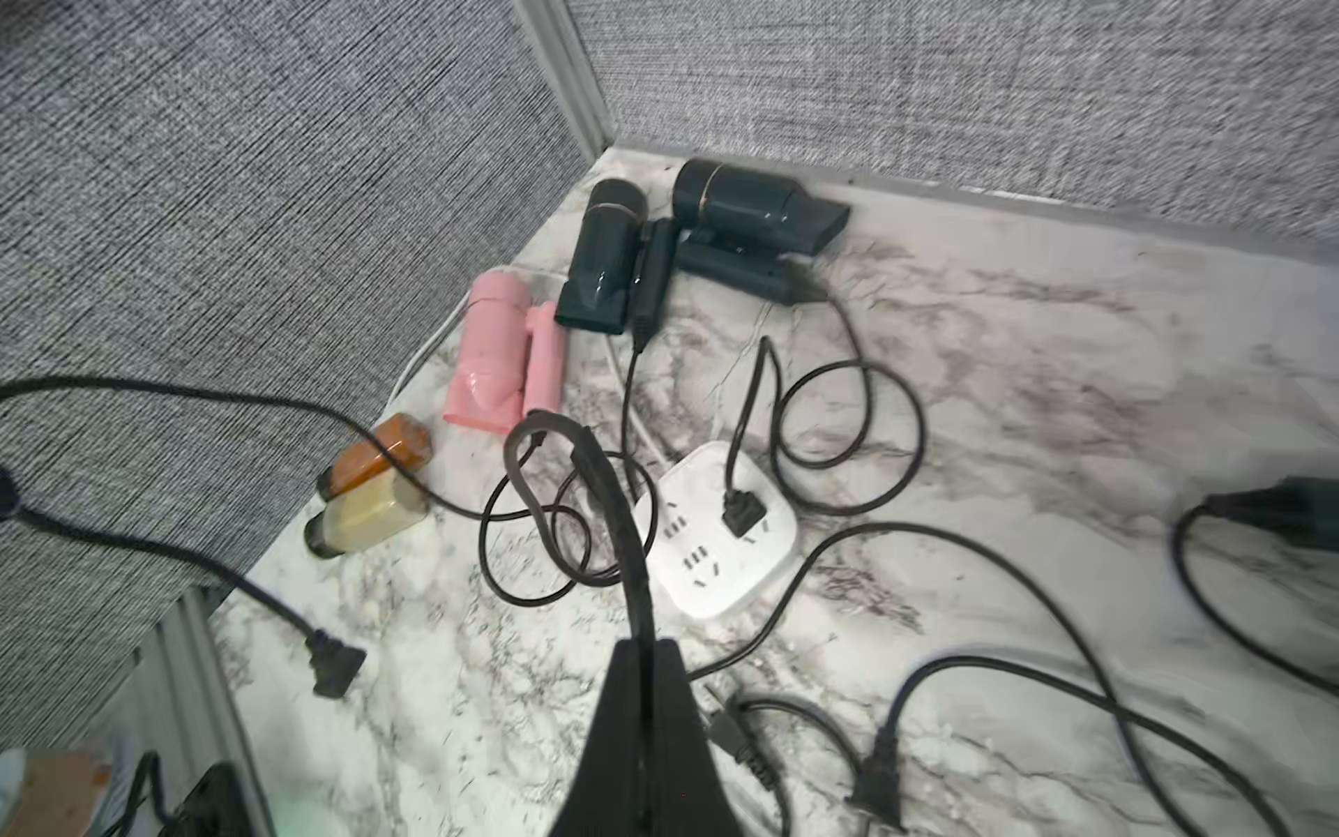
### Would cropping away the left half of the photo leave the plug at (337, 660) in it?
no

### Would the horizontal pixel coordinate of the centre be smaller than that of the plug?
no

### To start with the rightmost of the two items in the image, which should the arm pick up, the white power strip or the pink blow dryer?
the white power strip

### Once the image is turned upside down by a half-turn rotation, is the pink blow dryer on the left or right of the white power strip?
right

